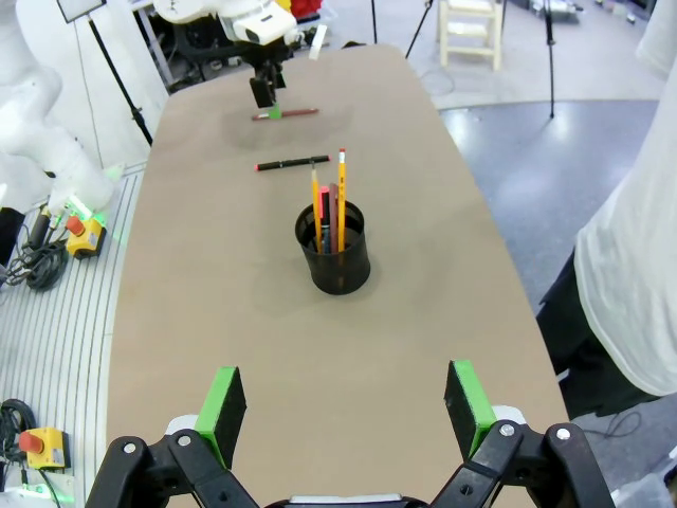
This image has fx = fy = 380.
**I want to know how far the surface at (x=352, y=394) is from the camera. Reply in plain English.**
From the viewpoint of this photo, the surface at (x=352, y=394) is 433 mm away.

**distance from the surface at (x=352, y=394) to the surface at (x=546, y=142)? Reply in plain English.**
The surface at (x=546, y=142) lies at a distance from the surface at (x=352, y=394) of about 2047 mm.

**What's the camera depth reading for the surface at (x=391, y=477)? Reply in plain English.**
The surface at (x=391, y=477) has a depth from the camera of 375 mm.

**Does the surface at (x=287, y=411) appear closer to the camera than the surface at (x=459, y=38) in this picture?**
Yep.

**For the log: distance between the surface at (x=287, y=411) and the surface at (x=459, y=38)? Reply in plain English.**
Measured in 3D, the distance from the surface at (x=287, y=411) to the surface at (x=459, y=38) is 2965 mm.

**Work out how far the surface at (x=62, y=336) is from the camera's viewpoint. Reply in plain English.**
The depth of the surface at (x=62, y=336) is 684 mm.

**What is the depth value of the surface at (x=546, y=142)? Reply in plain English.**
The z-distance from the camera to the surface at (x=546, y=142) is 1889 mm.

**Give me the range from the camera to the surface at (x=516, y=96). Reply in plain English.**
The z-distance from the camera to the surface at (x=516, y=96) is 2126 mm.

